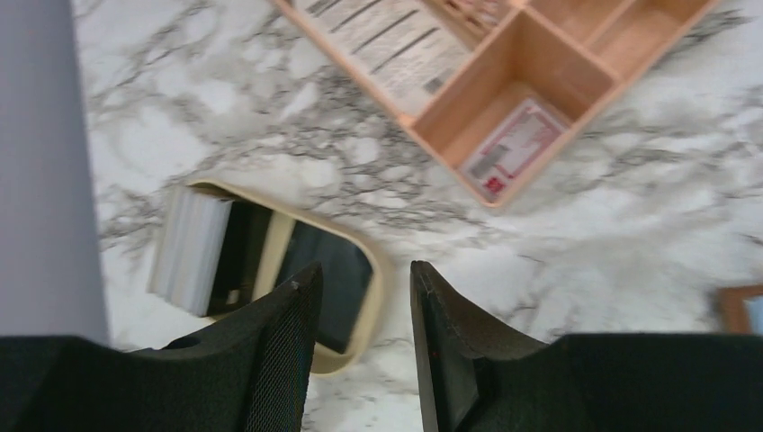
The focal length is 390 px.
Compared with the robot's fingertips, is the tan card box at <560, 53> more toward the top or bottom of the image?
top

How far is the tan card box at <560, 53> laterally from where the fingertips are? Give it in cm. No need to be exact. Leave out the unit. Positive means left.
-10

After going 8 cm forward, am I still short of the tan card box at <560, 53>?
yes

